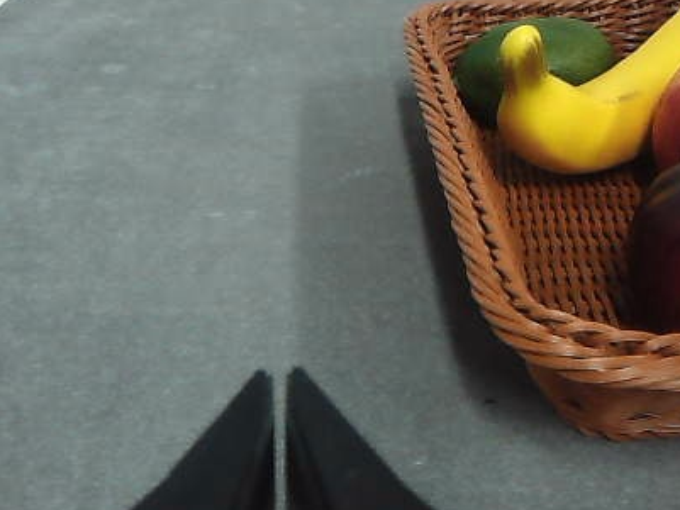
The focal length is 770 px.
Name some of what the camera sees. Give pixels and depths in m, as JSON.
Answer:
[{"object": "green fruit", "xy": [572, 48], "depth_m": 0.392}, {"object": "banana", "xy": [640, 70], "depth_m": 0.367}, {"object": "wicker basket", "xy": [521, 310], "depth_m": 0.226}]

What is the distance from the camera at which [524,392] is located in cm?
28.3

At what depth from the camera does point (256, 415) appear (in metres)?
0.105

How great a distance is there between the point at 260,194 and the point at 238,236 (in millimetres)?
38

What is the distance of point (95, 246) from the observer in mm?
353

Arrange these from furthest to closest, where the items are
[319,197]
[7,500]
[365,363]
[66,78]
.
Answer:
1. [66,78]
2. [319,197]
3. [365,363]
4. [7,500]

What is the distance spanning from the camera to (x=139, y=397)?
10.97 inches

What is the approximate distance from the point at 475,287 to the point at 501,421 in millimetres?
60

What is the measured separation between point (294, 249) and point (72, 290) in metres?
0.100

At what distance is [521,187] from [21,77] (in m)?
0.352

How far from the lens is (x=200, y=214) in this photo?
0.375 m

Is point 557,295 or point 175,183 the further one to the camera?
point 175,183

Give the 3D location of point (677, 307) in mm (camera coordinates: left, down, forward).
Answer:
(-111, 17, 267)

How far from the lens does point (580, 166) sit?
35.5cm

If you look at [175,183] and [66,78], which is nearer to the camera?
[175,183]

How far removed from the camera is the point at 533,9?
0.431 meters

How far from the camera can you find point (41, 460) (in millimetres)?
256

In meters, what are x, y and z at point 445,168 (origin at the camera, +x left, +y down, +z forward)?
(-0.039, -0.033, 0.292)
